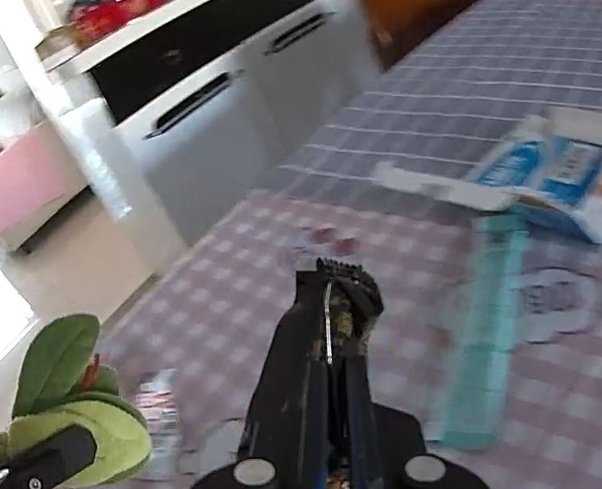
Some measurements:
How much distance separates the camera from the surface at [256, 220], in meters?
Approx. 0.415 m.
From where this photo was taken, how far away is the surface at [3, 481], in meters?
Approx. 0.129 m.
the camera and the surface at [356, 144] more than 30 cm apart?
Yes.
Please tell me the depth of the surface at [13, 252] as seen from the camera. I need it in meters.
Approx. 2.686 m.
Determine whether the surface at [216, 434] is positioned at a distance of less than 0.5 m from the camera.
Yes.
